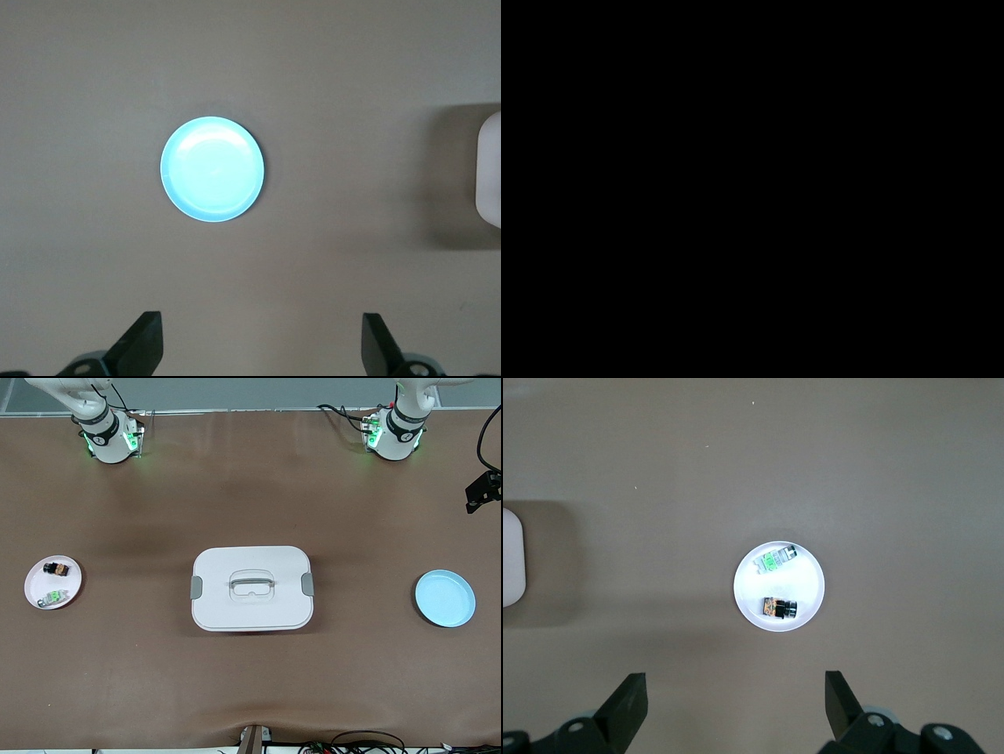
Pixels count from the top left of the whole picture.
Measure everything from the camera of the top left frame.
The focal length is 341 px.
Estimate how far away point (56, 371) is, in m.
0.689
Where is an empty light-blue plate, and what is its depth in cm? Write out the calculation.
Pixel: (211, 169)
Edges: (175, 131), (249, 206)
Apparent size = √((249 - 175)² + (206 - 131)²) = 105 px
Actual size ≈ 18.7 cm
Distance = focal length · actual size / apparent size = 341 · 18.7 / 105 = 60.7 cm
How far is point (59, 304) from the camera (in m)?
0.668
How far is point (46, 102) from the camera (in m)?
0.613
